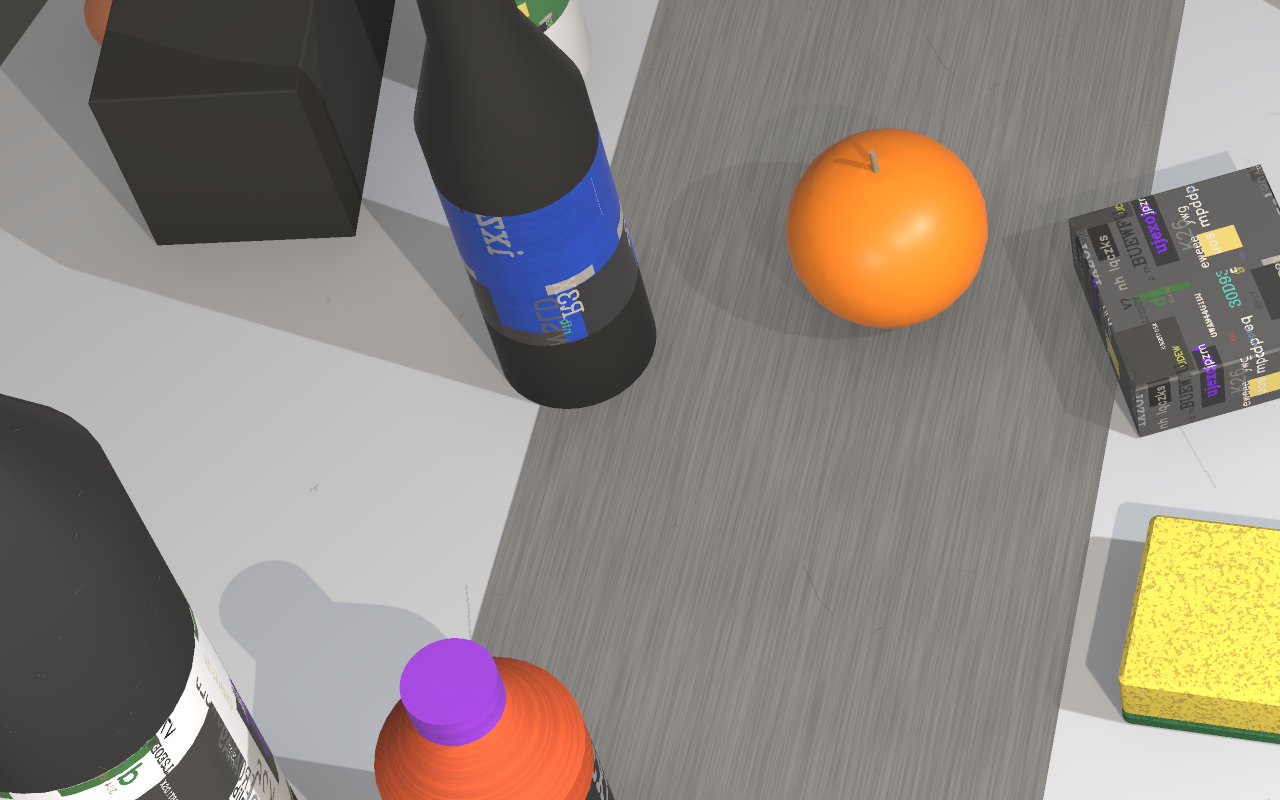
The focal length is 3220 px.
Input: Range to the box @ column 1187, row 297?
Output: 113.1 centimetres
Input: Figure out whether the point at column 69, row 787 or the point at column 261, row 708 is nearer the camera.
Output: The point at column 69, row 787
Input: How far back from the lens is the point at column 530, row 718?
Output: 97.9 centimetres
Input: Where along the depth axis is the point at column 491, row 159, counting from the camera?
Output: 107.4 centimetres
Input: I'd like the distance from the camera to the point at column 1203, row 321.
Output: 112.3 centimetres
Input: Pick the nearer of the point at column 607, row 123 and the point at column 571, row 736.
Output: The point at column 571, row 736
Input: How long would a straight line from the point at column 607, row 123 to the box @ column 1187, row 297 be?
Output: 25.6 centimetres
